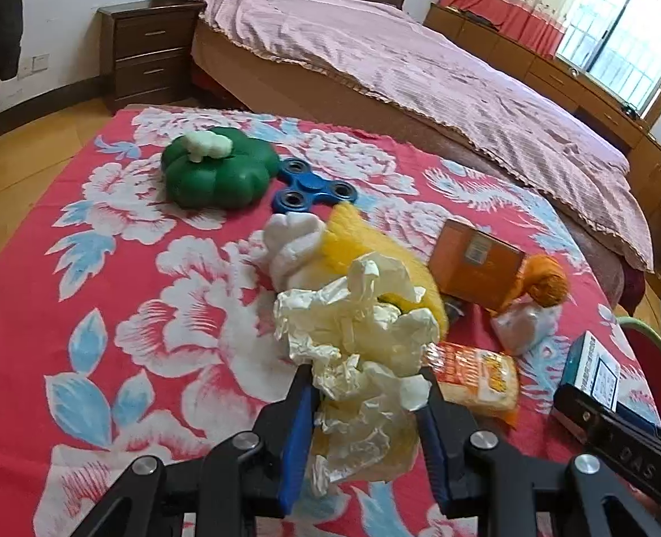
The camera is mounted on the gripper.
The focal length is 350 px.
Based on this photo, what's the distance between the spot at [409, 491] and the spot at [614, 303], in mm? Straight line: 831 millimetres.
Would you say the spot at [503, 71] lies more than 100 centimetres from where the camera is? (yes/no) yes
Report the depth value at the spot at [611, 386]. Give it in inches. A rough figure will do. Depth: 7 inches.
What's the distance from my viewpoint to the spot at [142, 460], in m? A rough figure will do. 0.07 metres from the camera.
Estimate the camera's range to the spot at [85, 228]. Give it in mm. Looks like 200 millimetres.
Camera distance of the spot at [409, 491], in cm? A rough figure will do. Maybe 14 centimetres.
